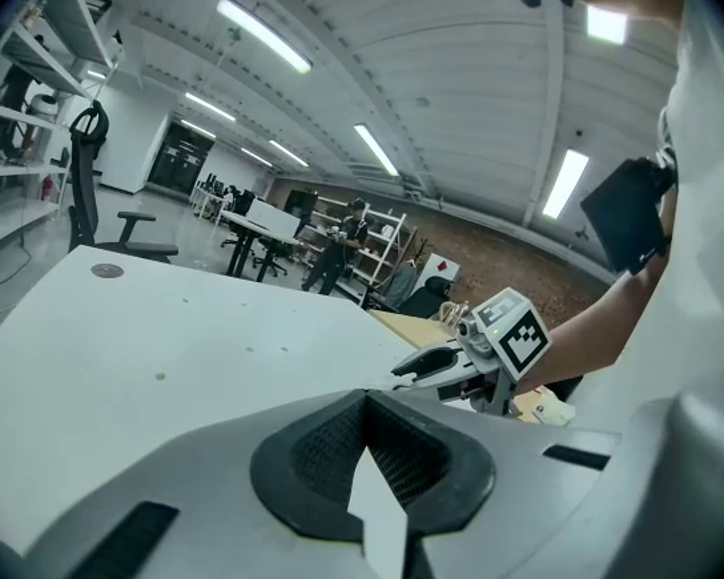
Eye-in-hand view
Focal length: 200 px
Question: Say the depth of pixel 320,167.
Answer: Roughly 5.00 meters from the viewpoint.

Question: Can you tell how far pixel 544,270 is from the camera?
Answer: Estimated at 2.76 meters.

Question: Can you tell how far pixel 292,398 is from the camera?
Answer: Roughly 0.21 meters from the viewpoint.

